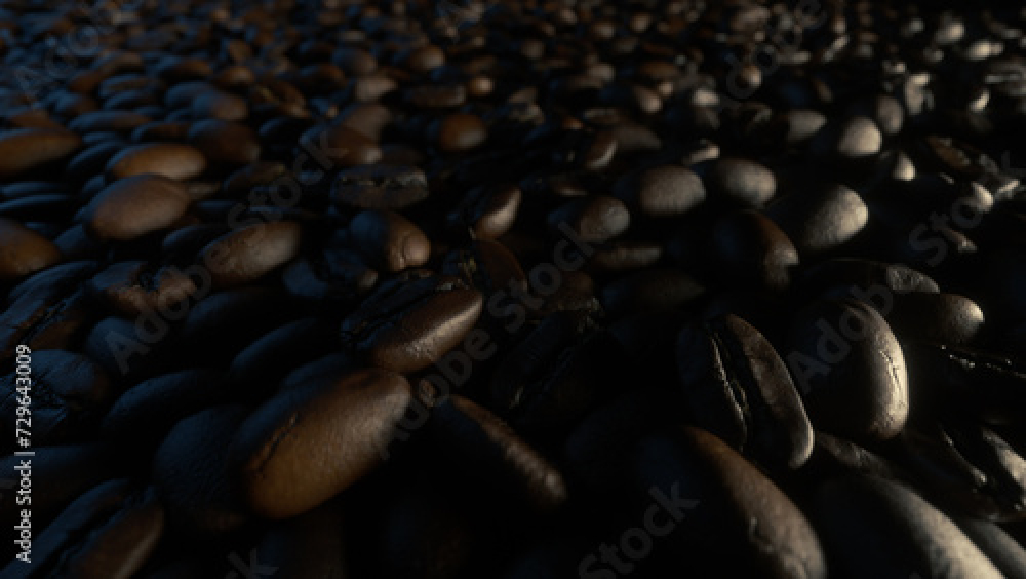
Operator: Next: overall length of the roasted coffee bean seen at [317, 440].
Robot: 1.1 centimeters
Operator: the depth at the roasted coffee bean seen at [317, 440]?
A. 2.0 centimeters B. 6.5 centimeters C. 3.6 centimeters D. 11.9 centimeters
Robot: C
